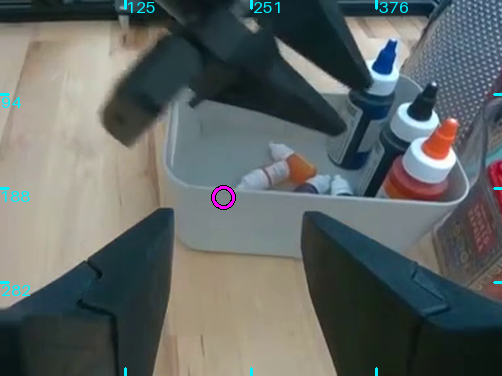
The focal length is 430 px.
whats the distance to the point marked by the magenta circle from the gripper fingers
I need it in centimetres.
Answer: 15.0 centimetres
